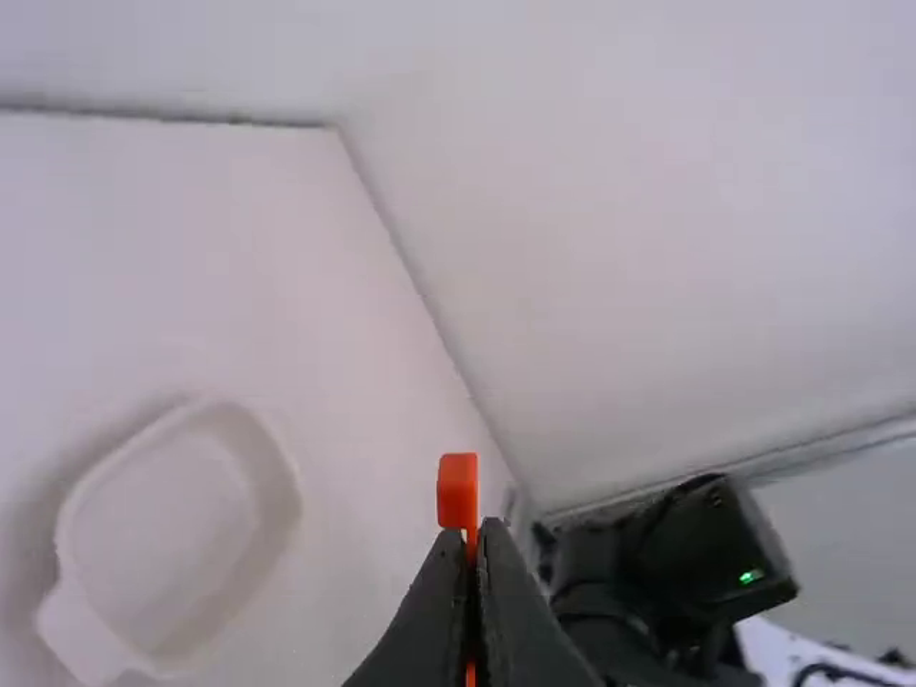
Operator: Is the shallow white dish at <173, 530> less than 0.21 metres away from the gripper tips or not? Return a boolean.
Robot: False
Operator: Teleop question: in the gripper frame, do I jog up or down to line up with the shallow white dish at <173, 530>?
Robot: Down
